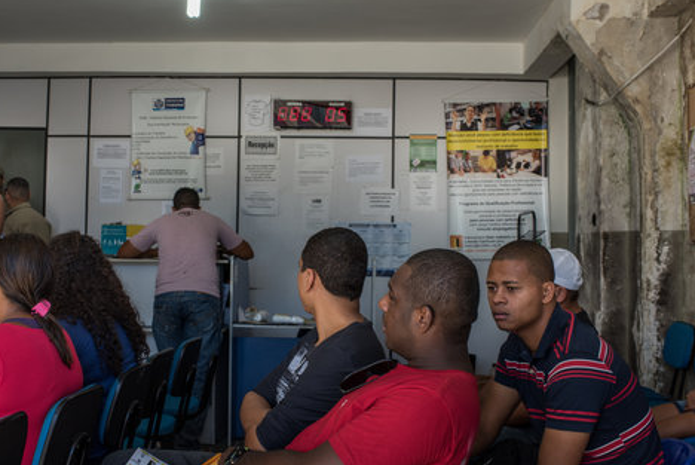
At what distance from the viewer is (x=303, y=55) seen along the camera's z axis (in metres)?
6.16

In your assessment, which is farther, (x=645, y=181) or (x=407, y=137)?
(x=407, y=137)

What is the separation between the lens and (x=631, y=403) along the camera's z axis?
184 centimetres

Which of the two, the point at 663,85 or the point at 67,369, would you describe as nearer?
the point at 67,369

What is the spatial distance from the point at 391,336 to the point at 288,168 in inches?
190

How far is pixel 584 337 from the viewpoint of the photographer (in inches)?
74.1

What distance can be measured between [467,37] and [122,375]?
14.8ft

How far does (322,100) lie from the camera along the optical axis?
6.43 meters

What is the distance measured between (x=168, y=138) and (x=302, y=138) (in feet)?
3.82

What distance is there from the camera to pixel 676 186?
4442mm

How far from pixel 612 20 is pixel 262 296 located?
3463 mm

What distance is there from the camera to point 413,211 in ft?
21.1

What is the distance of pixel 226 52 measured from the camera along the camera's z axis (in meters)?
6.17

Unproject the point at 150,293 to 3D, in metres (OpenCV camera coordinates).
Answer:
(-1.32, 0.41, 4.90)

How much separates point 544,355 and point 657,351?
3.05 metres

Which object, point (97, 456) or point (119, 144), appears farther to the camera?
point (119, 144)

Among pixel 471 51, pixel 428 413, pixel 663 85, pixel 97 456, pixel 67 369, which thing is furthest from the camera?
pixel 471 51

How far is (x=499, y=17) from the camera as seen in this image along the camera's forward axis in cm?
543

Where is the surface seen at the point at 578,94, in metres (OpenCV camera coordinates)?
(1.75, -1.05, 5.72)

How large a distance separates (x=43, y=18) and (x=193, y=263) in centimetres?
239

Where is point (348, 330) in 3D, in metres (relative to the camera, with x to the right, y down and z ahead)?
(0.00, 0.27, 2.04)

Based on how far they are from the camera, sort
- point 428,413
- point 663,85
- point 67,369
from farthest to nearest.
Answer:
point 663,85, point 67,369, point 428,413

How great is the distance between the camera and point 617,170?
4.97 metres
